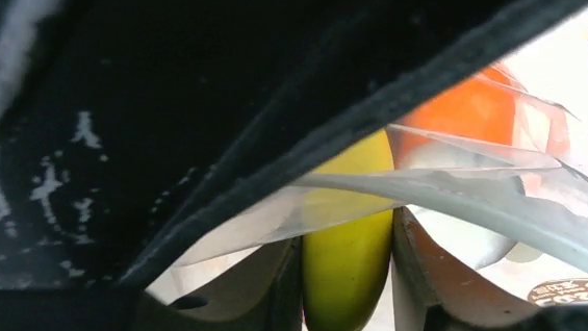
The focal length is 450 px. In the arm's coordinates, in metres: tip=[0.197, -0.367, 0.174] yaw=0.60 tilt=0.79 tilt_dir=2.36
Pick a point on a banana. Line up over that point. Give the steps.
Banana: at (347, 250)
Going straight down, the gripper lands at: (352, 214)
Offset right in the image ~ 0.005 m
Offset up in the image ~ -0.002 m
Image right, in the arm's axes = (cos(yaw), sin(yaw)) = (cos(0.60), sin(0.60)) = (0.825, 0.565)
Image up, in the arm's axes = (-sin(yaw), cos(yaw)) = (-0.565, 0.825)
Move = offset right * image right + offset up * image up = 0.005 * (0.825, 0.565) + (-0.002) * (-0.565, 0.825) = (0.005, 0.001) m
New position = tip + move = (0.197, -0.367) + (0.005, 0.001) = (0.202, -0.366) m
Length of the move = sqrt(0.005**2 + 0.001**2) = 0.005 m
Lined up to begin with (within 0.02 m)? 0.005 < 0.02, so yes
